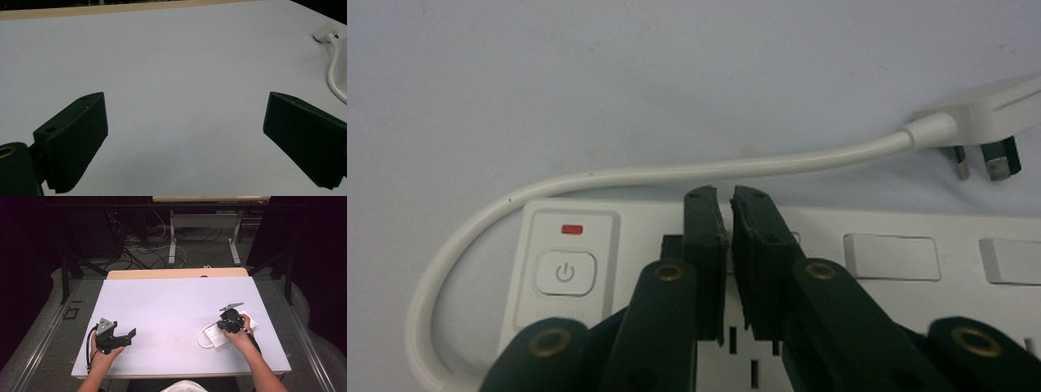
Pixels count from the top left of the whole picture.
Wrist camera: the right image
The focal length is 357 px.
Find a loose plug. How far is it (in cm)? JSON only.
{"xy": [979, 133], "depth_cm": 12.3}
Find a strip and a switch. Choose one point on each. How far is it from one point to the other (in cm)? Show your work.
Strip: at (889, 251), depth: about 11.3 cm
Switch: at (564, 271), depth: about 11.0 cm
Gap across the image: about 10.2 cm
Depth gap = 11.3 - 11.0 = 0.3 cm
Straight-line distance = sqrt(gap across the image^2 + depth gap^2) = sqrt(10.2^2 + 0.3^2) = 10.2 cm
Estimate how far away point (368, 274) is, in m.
0.135
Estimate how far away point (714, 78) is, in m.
0.164
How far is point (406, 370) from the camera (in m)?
0.125
